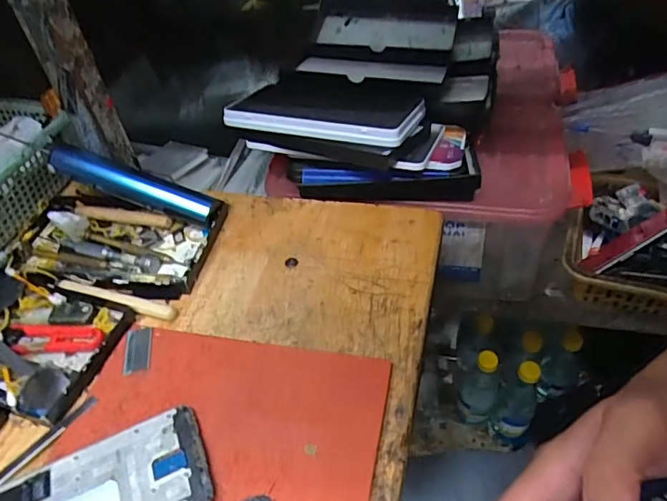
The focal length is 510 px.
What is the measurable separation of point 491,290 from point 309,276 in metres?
0.265

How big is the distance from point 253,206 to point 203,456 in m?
0.239

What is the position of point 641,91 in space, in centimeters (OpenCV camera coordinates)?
(33.0, -17.0, 54.9)

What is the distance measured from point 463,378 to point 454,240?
407 millimetres

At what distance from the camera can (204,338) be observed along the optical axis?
1.227ft

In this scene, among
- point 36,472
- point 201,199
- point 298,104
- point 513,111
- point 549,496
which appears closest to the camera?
point 549,496

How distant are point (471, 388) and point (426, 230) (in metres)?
0.507

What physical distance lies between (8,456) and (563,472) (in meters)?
0.331

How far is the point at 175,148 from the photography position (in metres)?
0.669

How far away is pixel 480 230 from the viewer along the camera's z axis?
0.509 metres

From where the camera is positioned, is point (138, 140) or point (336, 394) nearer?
point (336, 394)

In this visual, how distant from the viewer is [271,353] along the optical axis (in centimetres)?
35.9

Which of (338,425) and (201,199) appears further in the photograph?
(201,199)

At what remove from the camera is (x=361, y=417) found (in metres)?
0.318

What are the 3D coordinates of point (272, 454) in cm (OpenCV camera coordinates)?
(-3.7, 12.2, 30.8)

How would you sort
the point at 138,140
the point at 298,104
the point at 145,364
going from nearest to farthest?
the point at 145,364 < the point at 298,104 < the point at 138,140

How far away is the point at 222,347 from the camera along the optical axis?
0.366 metres

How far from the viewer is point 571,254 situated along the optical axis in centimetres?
55.5

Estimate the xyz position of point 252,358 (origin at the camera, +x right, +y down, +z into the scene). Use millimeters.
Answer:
(-56, 75, 357)

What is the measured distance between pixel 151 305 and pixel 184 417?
0.105 meters

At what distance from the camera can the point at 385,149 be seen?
17.42 inches

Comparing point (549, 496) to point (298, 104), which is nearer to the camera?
point (549, 496)

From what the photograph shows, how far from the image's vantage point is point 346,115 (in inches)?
19.74
